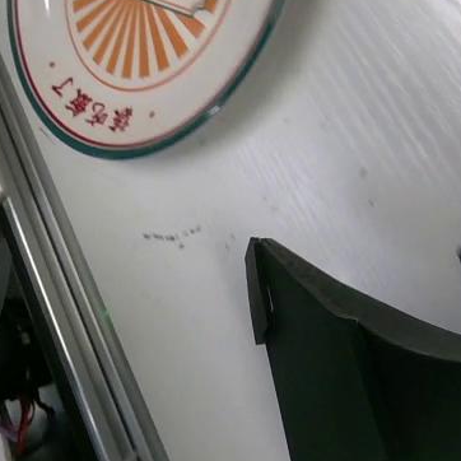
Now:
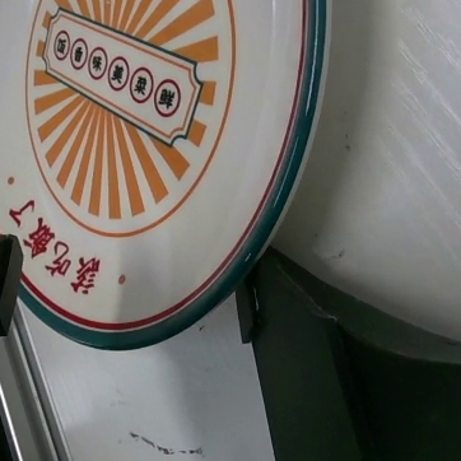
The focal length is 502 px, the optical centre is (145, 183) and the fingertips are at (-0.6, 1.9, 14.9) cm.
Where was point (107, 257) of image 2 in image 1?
[138, 104]
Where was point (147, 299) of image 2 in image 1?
[168, 120]
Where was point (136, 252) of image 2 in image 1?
[163, 95]
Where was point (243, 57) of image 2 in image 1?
out of view
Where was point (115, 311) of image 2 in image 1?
[146, 135]
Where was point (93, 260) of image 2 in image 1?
[126, 109]
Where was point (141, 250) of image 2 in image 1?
[167, 92]
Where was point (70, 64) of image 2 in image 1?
out of view
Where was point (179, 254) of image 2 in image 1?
[193, 87]
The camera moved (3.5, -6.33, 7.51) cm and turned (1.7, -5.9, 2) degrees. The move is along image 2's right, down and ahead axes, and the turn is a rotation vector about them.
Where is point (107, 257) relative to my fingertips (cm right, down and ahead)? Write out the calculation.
Same point in image 1: (138, 104)
Lens distortion: small
Corrected for the turn = (138, 104) rotated by (-1.7, 5.9, -2) degrees = (187, 118)
Disparity in y = 118 - 257 = -139 px
Pixels from centre = 118 - 183 = -65 px
Depth = (focal length * move down - pixels from centre * move ahead) / disparity = (502 * (-6.33) - (-65) * 7.51) / (-139) = (-3177.66 - (-488.15)) / (-139) = -2689.51 / (-139) = 19.3 cm
Right of the camera = (x - centre x) * depth / focal length = (107 - 145) * 19.3 / 502 = -1.5 cm
Down from the camera = (y - centre y) * depth / focal length = (257 - 183) * 19.3 / 502 = 2.8 cm
Offset = (right, down, depth) - fingertips = (-1.5, 2.8, 19.3) - (-0.6, 1.9, 14.9) = (-0.9, 0.9, 4.4) cm
Between the fingers? no
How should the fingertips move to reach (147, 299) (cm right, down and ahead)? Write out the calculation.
Same point in image 1: (168, 120)
Lens distortion: small
Corrected for the turn = (168, 120) rotated by (-1.7, 5.9, -2) degrees = (218, 133)
Disparity in y = 133 - 299 = -166 px
Pixels from centre = 133 - 183 = -50 px
Depth = (focal length * move down - pixels from centre * move ahead) / disparity = (502 * (-6.33) - (-50) * 7.51) / (-166) = (-3177.66 - (-375.5)) / (-166) = -2802.16 / (-166) = 16.9 cm
Right of the camera = (x - centre x) * depth / focal length = (147 - 145) * 16.9 / 502 = 0.1 cm
Down from the camera = (y - centre y) * depth / focal length = (299 - 183) * 16.9 / 502 = 3.9 cm
Offset = (right, down, depth) - fingertips = (0.1, 3.9, 16.9) - (-0.6, 1.9, 14.9) = (0.7, 2.0, 2.0) cm
Between the fingers? no
